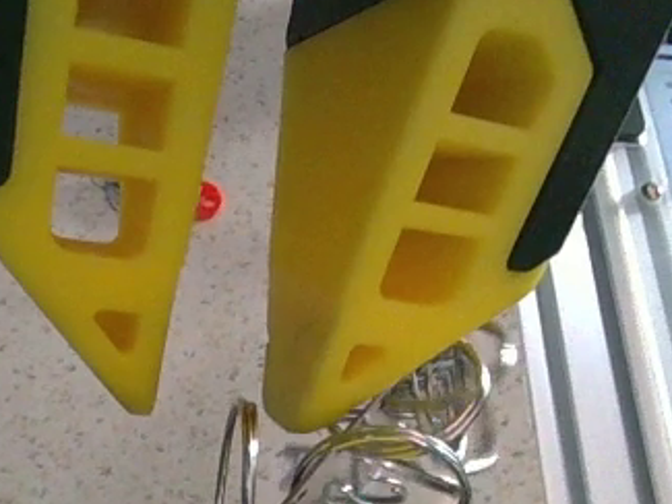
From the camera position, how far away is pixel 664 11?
0.305 ft

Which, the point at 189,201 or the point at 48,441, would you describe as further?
the point at 48,441

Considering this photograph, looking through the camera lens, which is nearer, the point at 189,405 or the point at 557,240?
the point at 557,240

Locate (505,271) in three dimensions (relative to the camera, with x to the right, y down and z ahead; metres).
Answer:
(0.020, 0.002, 0.102)

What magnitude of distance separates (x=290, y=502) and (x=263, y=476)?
20 mm

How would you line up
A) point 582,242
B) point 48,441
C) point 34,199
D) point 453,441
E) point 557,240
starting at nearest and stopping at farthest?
point 34,199 < point 557,240 < point 48,441 < point 453,441 < point 582,242

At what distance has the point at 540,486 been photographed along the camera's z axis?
1.109 ft

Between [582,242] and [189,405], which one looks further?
[582,242]

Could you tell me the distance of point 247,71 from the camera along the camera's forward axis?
410 mm

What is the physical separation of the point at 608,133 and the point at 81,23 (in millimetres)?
61

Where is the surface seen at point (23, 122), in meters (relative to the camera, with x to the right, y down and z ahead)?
(-0.031, -0.013, 0.077)

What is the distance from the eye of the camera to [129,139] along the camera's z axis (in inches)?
3.47

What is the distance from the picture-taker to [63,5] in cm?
7.3

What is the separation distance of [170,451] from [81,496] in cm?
3.8

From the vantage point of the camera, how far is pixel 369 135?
0.324 feet

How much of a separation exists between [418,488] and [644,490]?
0.099 meters

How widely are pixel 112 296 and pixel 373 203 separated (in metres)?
0.031

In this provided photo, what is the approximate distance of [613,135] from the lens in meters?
0.098

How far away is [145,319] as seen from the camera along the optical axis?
0.297 ft

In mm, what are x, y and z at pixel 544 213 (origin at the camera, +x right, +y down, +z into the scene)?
(25, -5, 100)

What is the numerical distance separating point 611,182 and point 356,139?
1.124 ft

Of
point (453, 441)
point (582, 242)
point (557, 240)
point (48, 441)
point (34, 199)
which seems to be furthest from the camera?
point (582, 242)

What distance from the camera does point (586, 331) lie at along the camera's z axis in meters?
0.376
